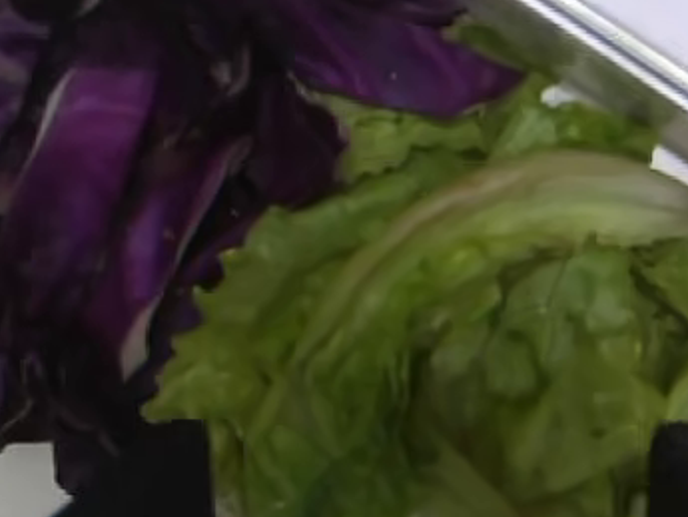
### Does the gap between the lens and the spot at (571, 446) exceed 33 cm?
no

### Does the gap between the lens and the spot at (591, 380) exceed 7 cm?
yes

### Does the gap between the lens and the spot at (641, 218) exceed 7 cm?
yes

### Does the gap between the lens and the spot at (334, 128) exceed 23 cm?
no

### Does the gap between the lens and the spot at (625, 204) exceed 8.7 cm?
yes

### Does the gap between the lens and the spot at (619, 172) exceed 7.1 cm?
yes

